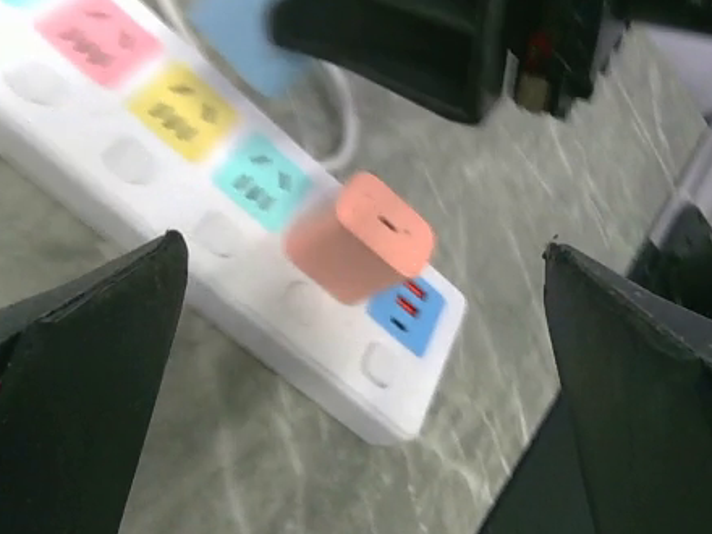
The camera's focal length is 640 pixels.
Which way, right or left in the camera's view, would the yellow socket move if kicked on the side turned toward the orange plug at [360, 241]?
left
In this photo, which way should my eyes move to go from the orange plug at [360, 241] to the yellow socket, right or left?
left
